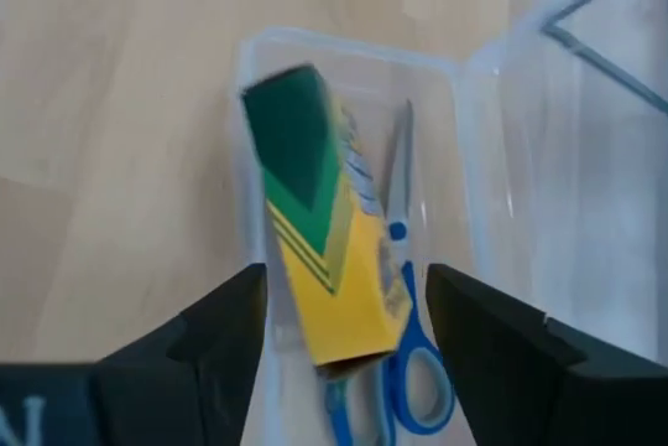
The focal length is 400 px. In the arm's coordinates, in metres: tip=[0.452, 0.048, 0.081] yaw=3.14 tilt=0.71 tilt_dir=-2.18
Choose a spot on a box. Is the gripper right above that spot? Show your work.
Box: at (318, 248)
Where the gripper would land: (293, 293)
Error right in the picture ≈ 0.006 m
Error up in the picture ≈ 0.015 m
Picture right, in the arm's axes = (cos(yaw), sin(yaw)) = (cos(3.14), sin(3.14)) = (-1.000, 0.002)
Picture up, in the arm's axes = (-sin(yaw), cos(yaw)) = (-0.002, -1.000)
Move = error right × picture right + error up × picture up = 0.006 × (-1.000, 0.002) + 0.015 × (-0.002, -1.000) = (-0.006, -0.015) m
New position = tip + move = (0.452, 0.048) + (-0.006, -0.015) = (0.446, 0.033) m
Distance to move = √((-0.006)² + (-0.015)²) = 0.016 m
Lined up (within 0.02 m)? 0.016 < 0.02, so yes
